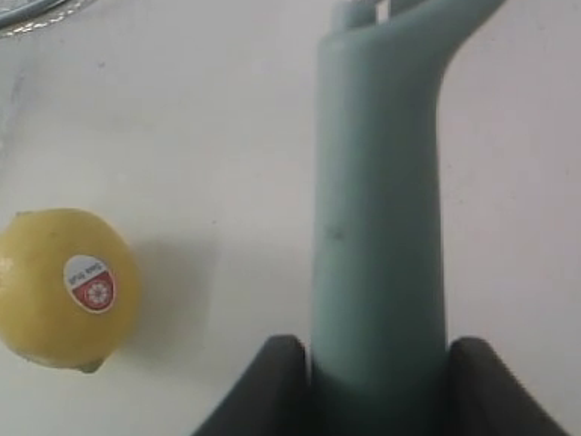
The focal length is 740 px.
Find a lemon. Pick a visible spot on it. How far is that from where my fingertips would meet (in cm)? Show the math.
Where the fingertips would meet: pixel (379, 407), depth ≈ 12.0 cm
Lemon: pixel (59, 287), depth ≈ 27.7 cm
Ahead = object depth − fingertip depth = 27.7 − 12.0 = 15.7 cm
Right of the fingertips ≈ -11.6 cm
Down from the fingertips ≈ -0.1 cm
Total distance = √(ahead² + right² + down²) = √(15.7² + (-11.6)² + (-0.1)²) = 19.5 cm
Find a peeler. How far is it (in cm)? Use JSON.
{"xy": [379, 233], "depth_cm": 10.4}
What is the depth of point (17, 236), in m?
0.283
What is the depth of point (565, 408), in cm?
30.6
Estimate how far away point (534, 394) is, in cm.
30.8
